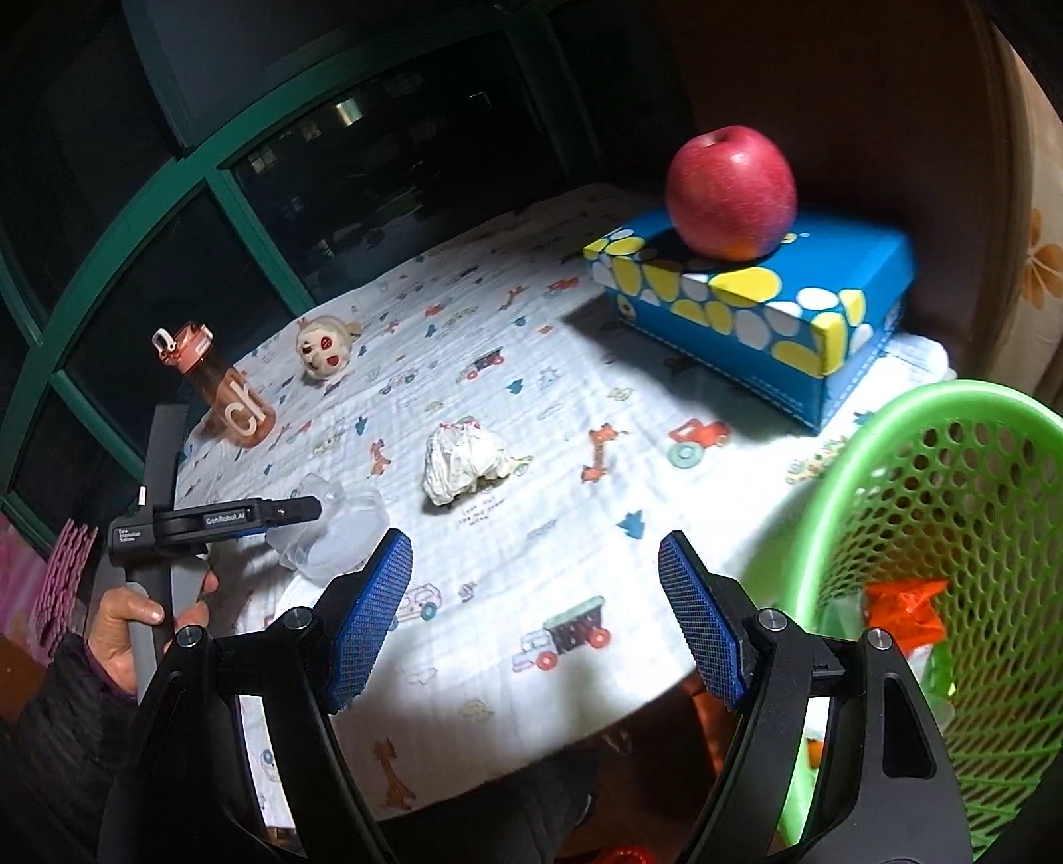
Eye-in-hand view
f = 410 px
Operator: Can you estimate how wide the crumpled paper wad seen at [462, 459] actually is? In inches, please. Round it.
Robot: The crumpled paper wad seen at [462, 459]: about 2 in.
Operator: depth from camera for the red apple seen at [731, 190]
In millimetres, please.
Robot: 176 mm or so.
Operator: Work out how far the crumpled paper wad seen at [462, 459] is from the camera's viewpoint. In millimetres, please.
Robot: The crumpled paper wad seen at [462, 459] sits about 262 mm away.
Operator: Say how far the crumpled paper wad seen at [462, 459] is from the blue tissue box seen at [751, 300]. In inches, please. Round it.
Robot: Best guess: 8 in.
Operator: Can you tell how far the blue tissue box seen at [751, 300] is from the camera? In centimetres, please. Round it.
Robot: Roughly 19 cm from the viewpoint.
